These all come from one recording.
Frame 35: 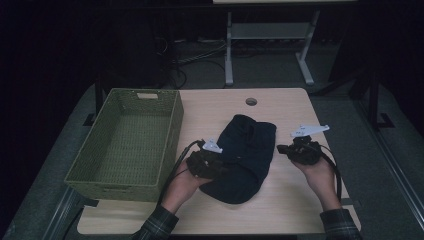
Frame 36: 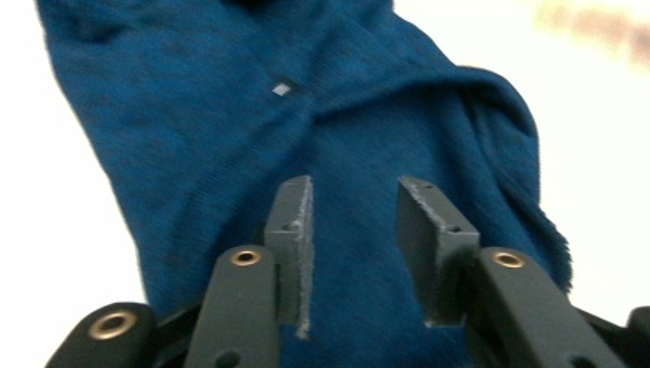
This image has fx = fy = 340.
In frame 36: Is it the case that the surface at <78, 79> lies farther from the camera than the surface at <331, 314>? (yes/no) Yes.
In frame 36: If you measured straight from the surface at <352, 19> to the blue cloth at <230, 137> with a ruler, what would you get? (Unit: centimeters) 10.9
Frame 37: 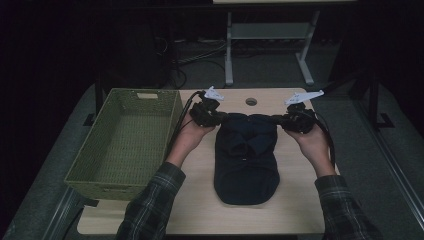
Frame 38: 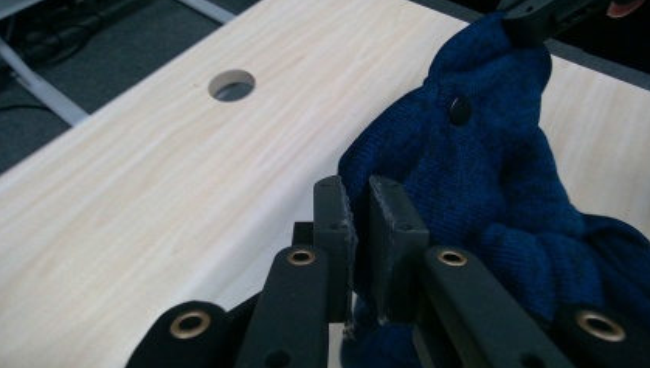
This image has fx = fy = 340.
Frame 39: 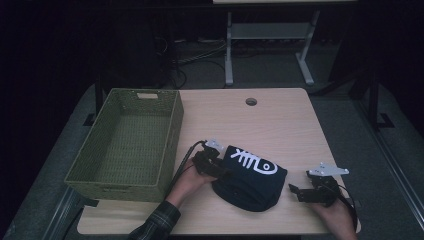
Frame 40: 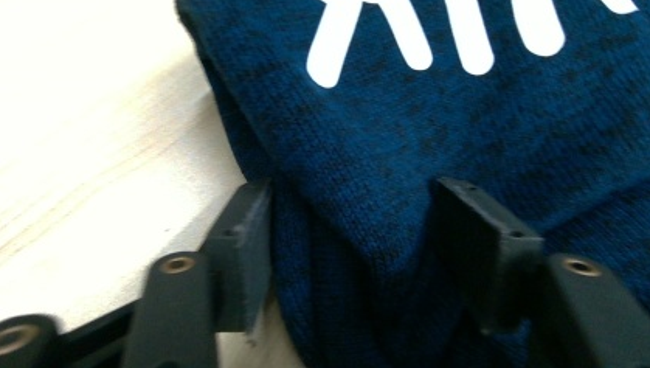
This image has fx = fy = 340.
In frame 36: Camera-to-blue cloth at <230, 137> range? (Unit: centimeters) 17.3
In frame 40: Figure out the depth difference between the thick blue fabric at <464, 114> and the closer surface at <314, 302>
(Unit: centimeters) 2.6
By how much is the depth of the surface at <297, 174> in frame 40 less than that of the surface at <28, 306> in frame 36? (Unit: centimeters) 5.8
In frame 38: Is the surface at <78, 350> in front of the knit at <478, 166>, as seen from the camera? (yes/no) No.
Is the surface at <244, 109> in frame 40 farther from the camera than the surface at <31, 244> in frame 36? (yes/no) No.
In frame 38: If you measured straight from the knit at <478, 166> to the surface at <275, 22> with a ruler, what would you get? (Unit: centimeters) 37.1
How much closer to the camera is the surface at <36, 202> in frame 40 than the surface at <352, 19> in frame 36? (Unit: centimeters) 11.0
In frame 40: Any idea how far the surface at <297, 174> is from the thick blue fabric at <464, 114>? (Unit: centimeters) 6.5
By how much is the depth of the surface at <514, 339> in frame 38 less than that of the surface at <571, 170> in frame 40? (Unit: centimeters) 5.4
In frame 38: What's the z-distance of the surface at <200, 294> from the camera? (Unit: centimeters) 24.4
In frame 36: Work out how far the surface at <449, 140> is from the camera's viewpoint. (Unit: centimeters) 18.6
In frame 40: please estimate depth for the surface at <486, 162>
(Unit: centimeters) 11.0
